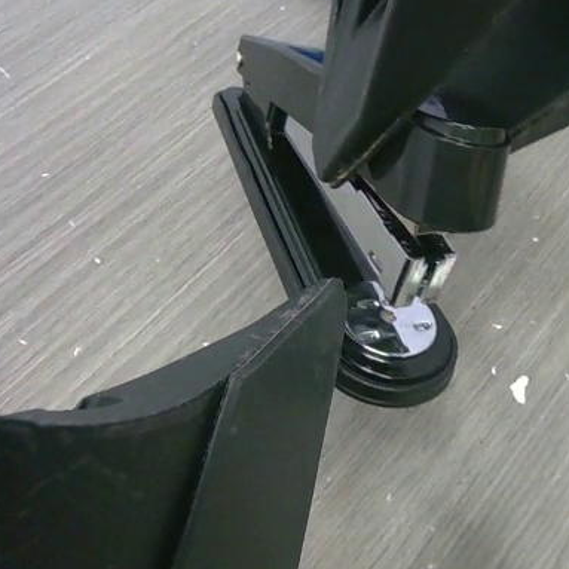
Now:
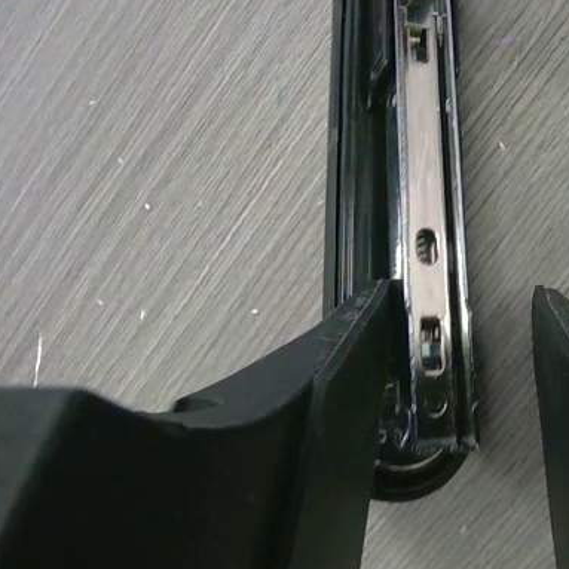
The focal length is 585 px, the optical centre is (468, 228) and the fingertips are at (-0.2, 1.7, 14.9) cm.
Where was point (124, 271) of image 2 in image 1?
[60, 314]
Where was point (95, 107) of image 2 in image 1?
[48, 179]
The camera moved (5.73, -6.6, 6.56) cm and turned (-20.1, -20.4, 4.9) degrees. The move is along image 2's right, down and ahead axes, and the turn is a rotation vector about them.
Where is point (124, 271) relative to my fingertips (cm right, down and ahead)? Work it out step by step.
Same point in image 1: (60, 314)
Lens distortion: small
Corrected for the turn = (60, 314) rotated by (20.1, 20.4, -4.9) degrees = (316, 129)
Parallax in x = 316 − 124 = 192 px
Pixels from centre = 316 − 468 = -152 px
Depth = (focal length × move right − pixels from centre × move ahead) ÷ parallax = (585 × 5.73 − (-152) × 6.56) ÷ 192 = (3352.05 − (-997.12)) ÷ 192 = 4349.17 ÷ 192 = 22.7 cm
Right of the camera ≈ -13.5 cm
Down from the camera ≈ 1.7 cm
Offset = (right, down, depth) − fingertips = (-13.5, 1.7, 22.7) − (-0.2, 1.7, 14.9) = (-13.3, 0.0, 7.8) cm
Between the fingers? no
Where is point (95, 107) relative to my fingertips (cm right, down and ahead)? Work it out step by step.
Same point in image 1: (48, 179)
Lens distortion: small
Corrected for the turn = (48, 179) rotated by (20.1, 20.4, -4.9) degrees = (279, 9)
Parallax in x = 279 − 95 = 184 px
Pixels from centre = 279 − 468 = -189 px
Depth = (focal length × move right − pixels from centre × move ahead) ÷ parallax = (585 × 5.73 − (-189) × 6.56) ÷ 184 = (3352.05 − (-1239.84)) ÷ 184 = 4591.89 ÷ 184 = 25.0 cm
Right of the camera ≈ -16.2 cm
Down from the camera ≈ -5.2 cm
Offset = (right, down, depth) − fingertips = (-16.2, -5.2, 25.0) − (-0.2, 1.7, 14.9) = (-16.0, -6.9, 10.1) cm
Between the fingers? no
